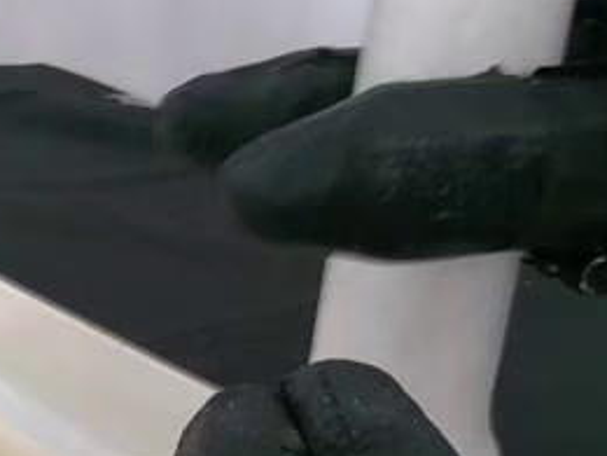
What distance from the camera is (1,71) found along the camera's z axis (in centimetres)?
85.5

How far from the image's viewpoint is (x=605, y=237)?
16.3 centimetres

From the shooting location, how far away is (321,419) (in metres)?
0.079

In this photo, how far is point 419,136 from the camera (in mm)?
135

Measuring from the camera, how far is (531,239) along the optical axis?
0.151m

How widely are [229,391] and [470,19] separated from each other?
3.40 inches

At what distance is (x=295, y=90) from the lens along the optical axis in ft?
0.611

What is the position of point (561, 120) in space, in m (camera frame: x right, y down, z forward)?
(0.038, -0.016, 0.147)

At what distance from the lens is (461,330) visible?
6.42 inches

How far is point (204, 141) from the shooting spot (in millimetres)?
187

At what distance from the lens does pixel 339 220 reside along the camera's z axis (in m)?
0.133

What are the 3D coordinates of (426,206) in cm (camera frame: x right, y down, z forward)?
(1.7, -0.3, 13.7)

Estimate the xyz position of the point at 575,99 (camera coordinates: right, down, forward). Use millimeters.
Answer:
(41, -19, 150)
